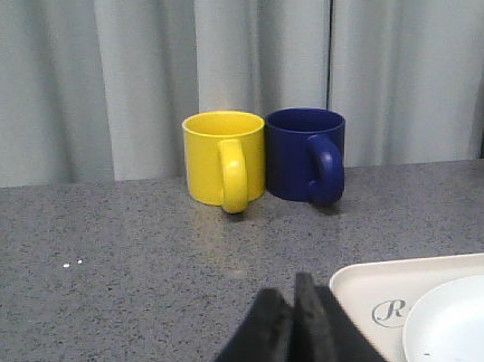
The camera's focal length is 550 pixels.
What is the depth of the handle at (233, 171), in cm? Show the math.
Actual span: about 7.3 cm
Opposite edges: (232, 139), (235, 212)
Apparent span = sqrt((235 - 232)^2 + (212 - 139)^2) = 73 px
Depth = focal length * actual span / apparent span = 550 * 7.3 / 73 = 55.0 cm
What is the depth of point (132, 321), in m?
0.41
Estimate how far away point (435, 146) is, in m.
0.70
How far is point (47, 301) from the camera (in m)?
0.44
